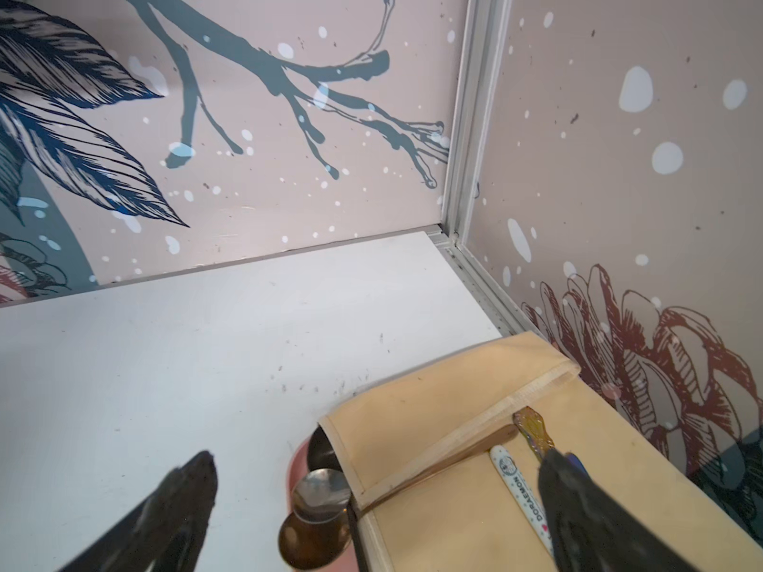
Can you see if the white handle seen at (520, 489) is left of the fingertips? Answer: No.
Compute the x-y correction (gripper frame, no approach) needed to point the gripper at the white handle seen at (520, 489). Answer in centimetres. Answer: 11.4 right, 16.0 down
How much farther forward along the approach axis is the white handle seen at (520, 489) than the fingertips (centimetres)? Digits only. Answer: 9.6
